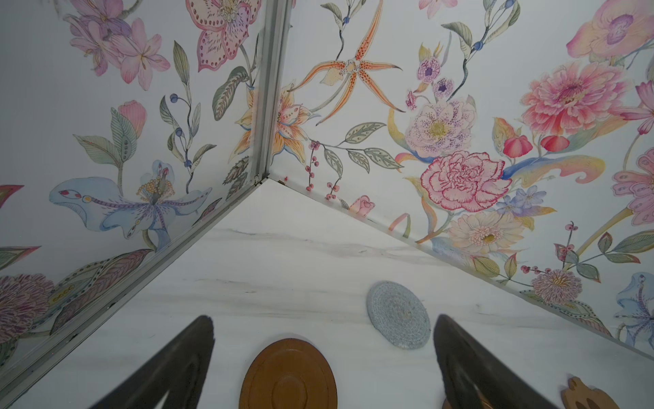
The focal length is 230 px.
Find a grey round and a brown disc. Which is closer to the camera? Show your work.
Grey round: pixel (398, 316), depth: about 37.4 cm
Brown disc: pixel (289, 377), depth: about 27.0 cm
Compare the depths: 27.0 < 37.4
Answer: brown disc
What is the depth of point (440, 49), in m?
0.391
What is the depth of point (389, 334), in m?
0.347
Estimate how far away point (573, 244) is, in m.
0.462
